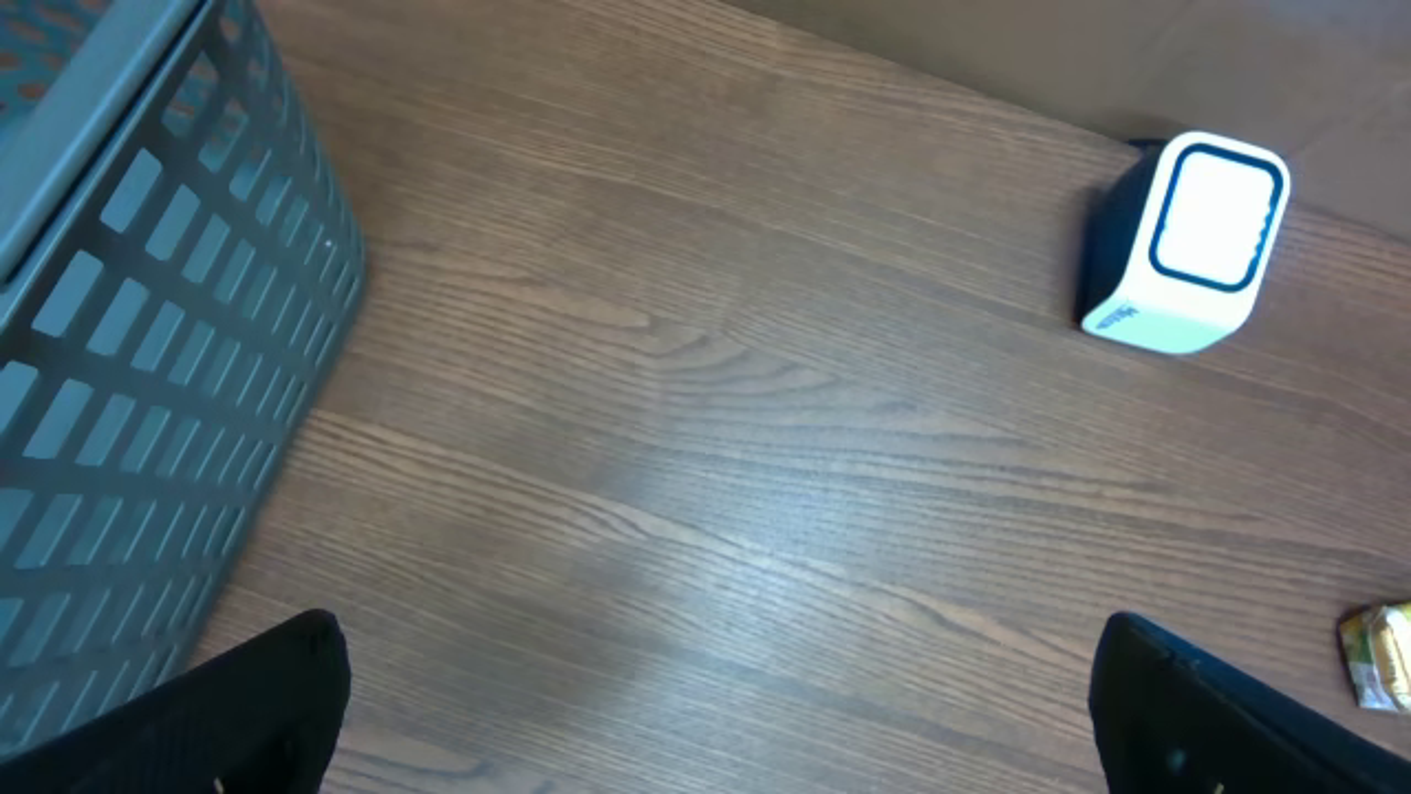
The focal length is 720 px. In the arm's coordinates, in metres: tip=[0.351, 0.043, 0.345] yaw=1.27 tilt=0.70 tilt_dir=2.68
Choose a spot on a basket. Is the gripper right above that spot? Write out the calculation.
Basket: pixel (133, 331)
Spot straight below the gripper: (625, 589)
Gap right in the image: about -0.175 m
Gap up in the image: about 0.088 m
Image right, in the arm's axes = (cos(yaw), sin(yaw)) = (cos(1.27), sin(1.27)) = (0.296, 0.955)
Image up, in the arm's axes = (-sin(yaw), cos(yaw)) = (-0.955, 0.296)
Move = gap right * image right + gap up * image up = -0.175 * (0.296, 0.955) + 0.088 * (-0.955, 0.296) = (-0.136, -0.141) m
Target = tip + move = (0.351, 0.043) + (-0.136, -0.141) = (0.215, -0.098) m
Length of the move = sqrt((-0.136)^2 + (-0.141)^2) = 0.196 m
Lined up (within 0.02 m)? 0.196 >= 0.02, so no
